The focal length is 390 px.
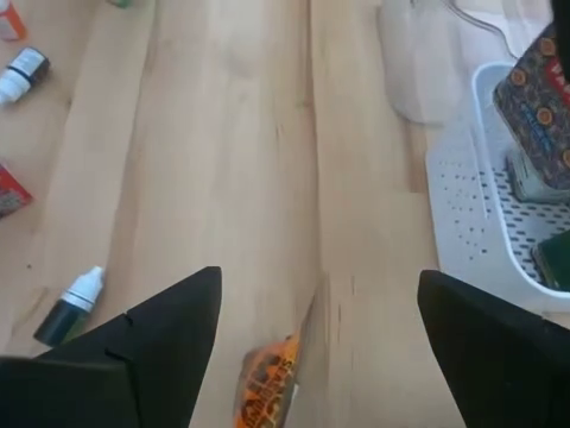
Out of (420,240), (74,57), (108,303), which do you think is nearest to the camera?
(108,303)

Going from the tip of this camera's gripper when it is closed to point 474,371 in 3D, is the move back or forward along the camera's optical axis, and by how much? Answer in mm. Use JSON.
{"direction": "back", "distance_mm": 30}

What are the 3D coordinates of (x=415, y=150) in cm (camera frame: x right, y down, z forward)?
(10.5, -5.1, 31.0)

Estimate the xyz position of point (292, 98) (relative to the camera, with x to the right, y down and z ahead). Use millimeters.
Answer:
(6, -95, 315)

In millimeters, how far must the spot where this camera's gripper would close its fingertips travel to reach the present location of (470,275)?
154

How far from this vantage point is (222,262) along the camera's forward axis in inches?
10.00

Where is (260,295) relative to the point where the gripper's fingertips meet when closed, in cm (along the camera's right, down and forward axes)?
(-2.8, 3.3, 14.0)

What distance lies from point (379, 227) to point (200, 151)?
0.142 meters

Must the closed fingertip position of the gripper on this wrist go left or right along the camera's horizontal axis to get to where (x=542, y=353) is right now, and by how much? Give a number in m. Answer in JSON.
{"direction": "right", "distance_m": 0.029}

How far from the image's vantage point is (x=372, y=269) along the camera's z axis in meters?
0.265

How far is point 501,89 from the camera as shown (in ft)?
0.719

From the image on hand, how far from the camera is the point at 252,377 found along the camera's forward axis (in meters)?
0.197

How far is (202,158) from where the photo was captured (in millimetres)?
282

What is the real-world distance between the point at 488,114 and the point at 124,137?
255 mm

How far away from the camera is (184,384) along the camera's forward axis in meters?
0.081

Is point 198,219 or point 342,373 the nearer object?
point 342,373

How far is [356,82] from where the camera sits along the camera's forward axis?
0.330m

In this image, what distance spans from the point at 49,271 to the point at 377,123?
25.9cm

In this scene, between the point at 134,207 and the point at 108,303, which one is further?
the point at 134,207

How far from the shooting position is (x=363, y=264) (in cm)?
26.5

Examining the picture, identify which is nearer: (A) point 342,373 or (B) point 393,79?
(A) point 342,373

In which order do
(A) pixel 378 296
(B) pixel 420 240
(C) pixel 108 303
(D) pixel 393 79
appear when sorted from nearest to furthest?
1. (C) pixel 108 303
2. (A) pixel 378 296
3. (B) pixel 420 240
4. (D) pixel 393 79

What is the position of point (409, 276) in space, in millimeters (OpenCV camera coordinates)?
(87, 43, 267)

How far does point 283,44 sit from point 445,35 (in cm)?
16.3

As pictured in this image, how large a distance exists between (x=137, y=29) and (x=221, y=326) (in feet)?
0.831

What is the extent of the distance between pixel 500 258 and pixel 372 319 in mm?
90

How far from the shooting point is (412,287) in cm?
26.4
